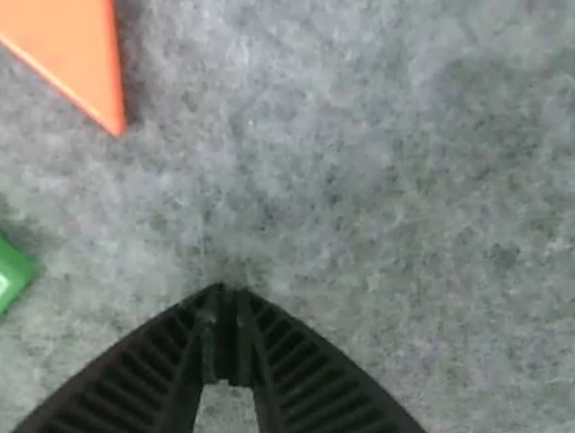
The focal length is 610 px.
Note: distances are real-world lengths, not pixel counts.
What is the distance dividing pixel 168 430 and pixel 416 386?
0.197 feet

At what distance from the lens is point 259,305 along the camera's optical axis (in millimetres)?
119

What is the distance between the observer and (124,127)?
0.107 m

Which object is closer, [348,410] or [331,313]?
[348,410]

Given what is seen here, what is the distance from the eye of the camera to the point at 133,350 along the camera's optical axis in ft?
0.336

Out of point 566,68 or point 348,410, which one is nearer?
point 348,410

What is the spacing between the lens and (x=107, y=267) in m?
0.118

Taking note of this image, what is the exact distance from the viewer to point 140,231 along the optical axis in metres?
0.117

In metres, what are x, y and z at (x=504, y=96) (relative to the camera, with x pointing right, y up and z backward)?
(0.041, 0.023, -0.117)

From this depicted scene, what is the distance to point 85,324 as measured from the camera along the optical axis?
0.121 metres

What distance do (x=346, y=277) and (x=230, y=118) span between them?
0.039 meters

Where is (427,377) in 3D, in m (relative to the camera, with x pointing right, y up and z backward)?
(0.030, -0.034, -0.131)

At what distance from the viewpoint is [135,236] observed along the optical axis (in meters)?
0.117

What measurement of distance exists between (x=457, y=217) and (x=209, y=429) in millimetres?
67

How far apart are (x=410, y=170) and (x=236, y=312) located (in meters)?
0.044

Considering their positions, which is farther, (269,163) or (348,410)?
(269,163)

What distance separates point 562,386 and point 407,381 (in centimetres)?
3.4

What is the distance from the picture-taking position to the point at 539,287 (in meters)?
0.127

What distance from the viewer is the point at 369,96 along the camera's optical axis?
0.377 feet

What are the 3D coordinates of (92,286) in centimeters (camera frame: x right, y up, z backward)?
(-3.8, -1.4, -11.9)

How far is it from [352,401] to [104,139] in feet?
0.210
